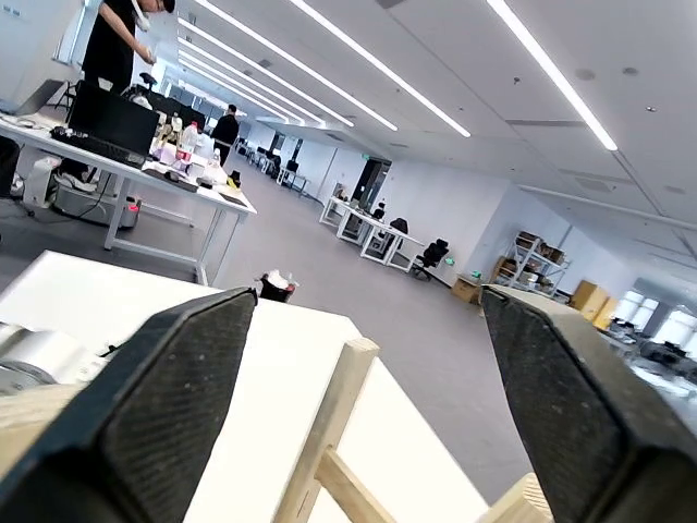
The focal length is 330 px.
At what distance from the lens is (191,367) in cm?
6.7

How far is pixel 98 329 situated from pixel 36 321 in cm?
7.6

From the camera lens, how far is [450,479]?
543 millimetres

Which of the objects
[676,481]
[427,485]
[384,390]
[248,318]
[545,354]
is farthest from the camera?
[384,390]

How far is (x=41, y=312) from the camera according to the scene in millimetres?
507

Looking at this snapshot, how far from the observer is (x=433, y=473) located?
1.776 feet

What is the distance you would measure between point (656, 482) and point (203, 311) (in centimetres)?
8.3

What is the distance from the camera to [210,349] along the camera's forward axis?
0.074 meters

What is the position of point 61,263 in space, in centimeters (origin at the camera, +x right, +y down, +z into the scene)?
(-59.0, -2.8, 65.0)

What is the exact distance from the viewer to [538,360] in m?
0.068

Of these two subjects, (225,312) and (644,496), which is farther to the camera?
(225,312)

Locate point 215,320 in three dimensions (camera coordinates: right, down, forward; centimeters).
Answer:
(-3.3, 1.0, 7.6)

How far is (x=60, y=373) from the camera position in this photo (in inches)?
12.00

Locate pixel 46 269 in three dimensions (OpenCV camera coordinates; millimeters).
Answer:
(-580, -14, 608)

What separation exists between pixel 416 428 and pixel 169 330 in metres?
0.651

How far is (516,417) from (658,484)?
0.035 m

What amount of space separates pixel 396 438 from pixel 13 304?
64.3 cm

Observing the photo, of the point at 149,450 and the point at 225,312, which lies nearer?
the point at 149,450

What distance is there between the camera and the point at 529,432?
0.235 feet

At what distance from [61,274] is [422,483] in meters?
0.737

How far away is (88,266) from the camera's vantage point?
681mm

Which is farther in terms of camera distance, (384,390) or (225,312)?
(384,390)

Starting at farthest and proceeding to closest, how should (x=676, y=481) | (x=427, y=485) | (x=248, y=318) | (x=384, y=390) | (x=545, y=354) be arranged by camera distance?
(x=384, y=390)
(x=427, y=485)
(x=248, y=318)
(x=545, y=354)
(x=676, y=481)
